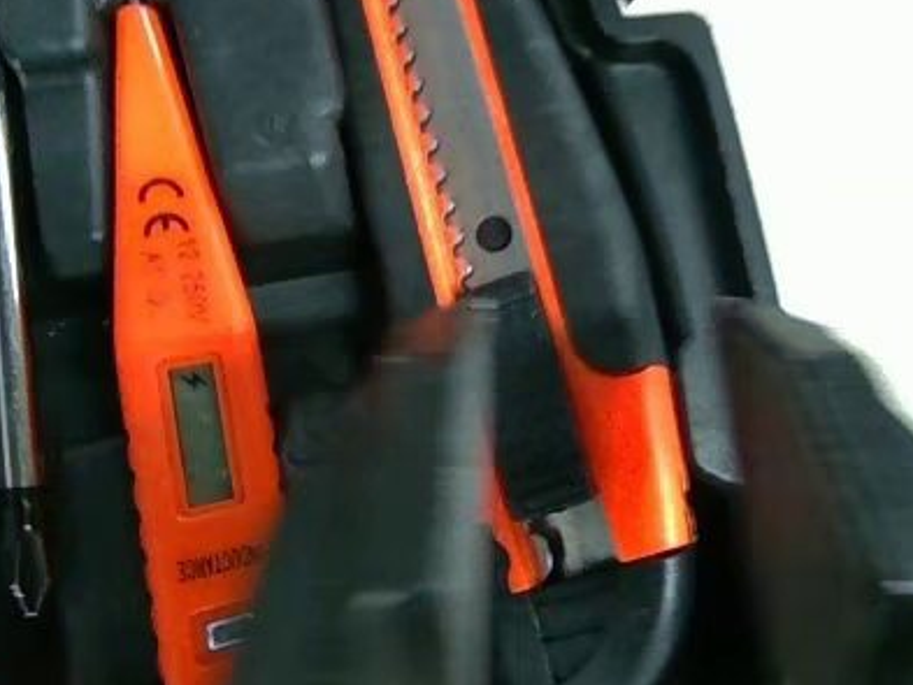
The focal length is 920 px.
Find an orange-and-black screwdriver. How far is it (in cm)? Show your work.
Location: (191, 375)
Edges: (117, 357), (260, 337)
Size in pixels = √((260 − 117)² + (357 − 337)²) = 144 px
Real size ≈ 1.8 cm
Distance = focal length × real size / size in pixels = 920 × 1.8 / 144 = 11.5 cm
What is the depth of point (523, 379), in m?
0.122
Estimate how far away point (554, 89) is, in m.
0.131
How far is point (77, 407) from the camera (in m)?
0.122
